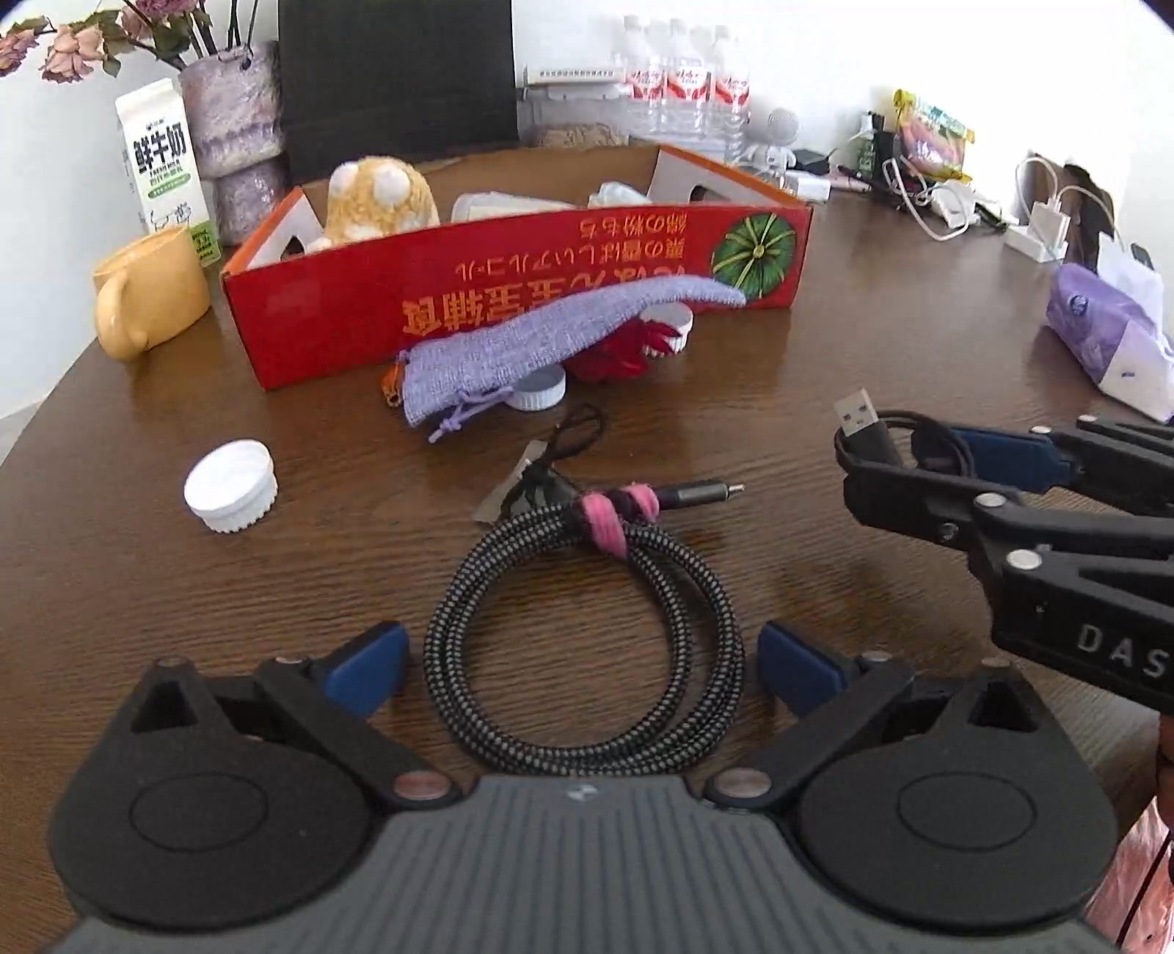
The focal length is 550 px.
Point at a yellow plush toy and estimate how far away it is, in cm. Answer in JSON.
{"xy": [381, 197], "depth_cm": 25.2}
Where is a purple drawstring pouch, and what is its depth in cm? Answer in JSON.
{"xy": [467, 372], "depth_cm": 20.9}
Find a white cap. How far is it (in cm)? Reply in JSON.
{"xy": [230, 488], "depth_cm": 18.4}
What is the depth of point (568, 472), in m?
0.213
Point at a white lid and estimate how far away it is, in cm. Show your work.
Location: (540, 389)
Edges: (509, 406), (565, 378)
Apparent size = sqrt((565 - 509)^2 + (406 - 378)^2) = 63 px
Real size: about 2.8 cm
Distance = focal length * real size / apparent size = 550 * 2.8 / 63 = 24.4 cm
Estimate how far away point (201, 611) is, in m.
0.162
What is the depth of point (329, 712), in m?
0.075
